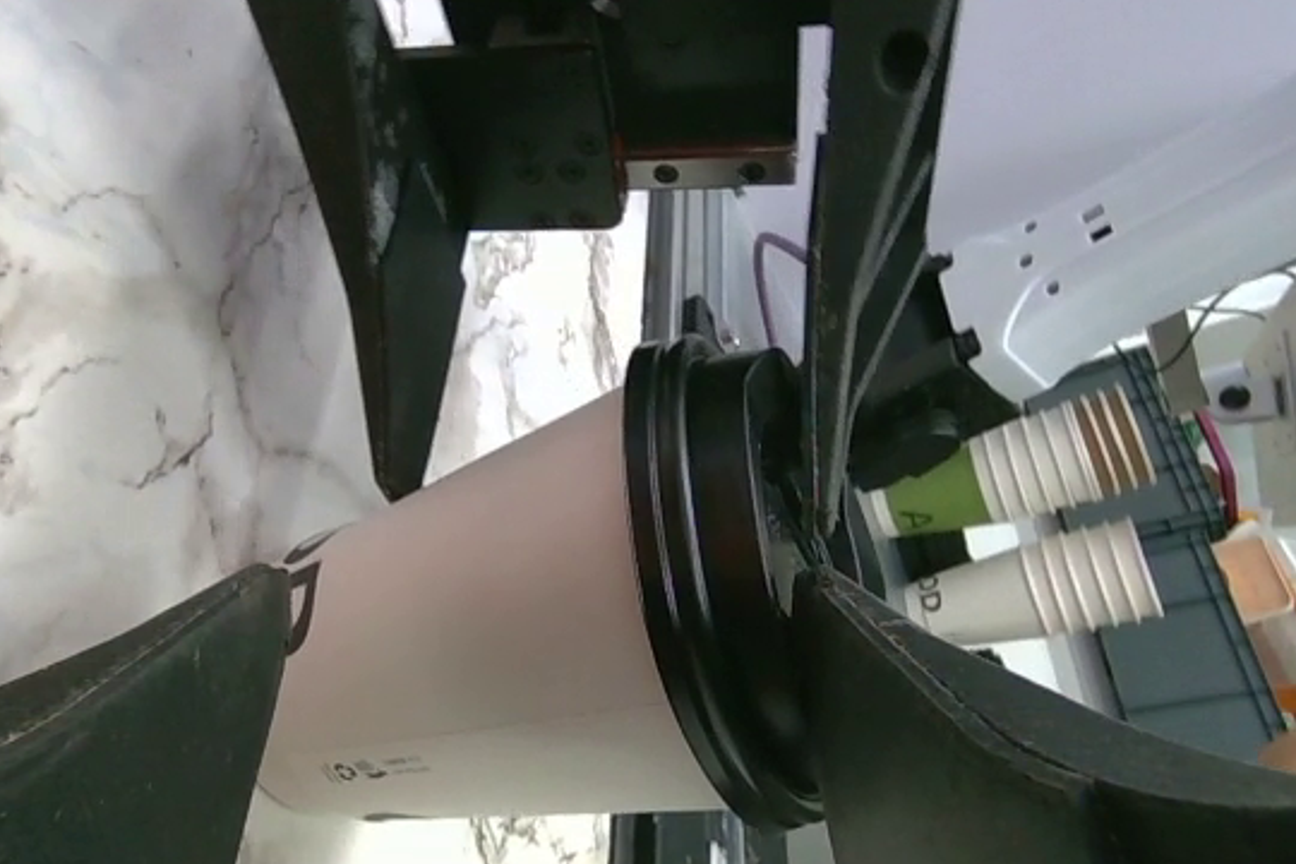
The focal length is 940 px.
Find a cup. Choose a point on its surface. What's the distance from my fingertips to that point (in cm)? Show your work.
Where the fingertips would meet: at (532, 593), depth ≈ 14.9 cm
Cup: at (1081, 582), depth ≈ 78.3 cm
Forward = object depth − fingertip depth = 78.3 − 14.9 = 63.4 cm
Right of the fingertips ≈ 43.3 cm
Down from the fingertips ≈ 7.1 cm
Total distance = √(forward² + right² + down²) = √(63.4² + 43.3² + 7.1²) = 77.1 cm
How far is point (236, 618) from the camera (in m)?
0.13
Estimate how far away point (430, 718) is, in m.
0.16
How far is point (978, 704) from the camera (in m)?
0.09
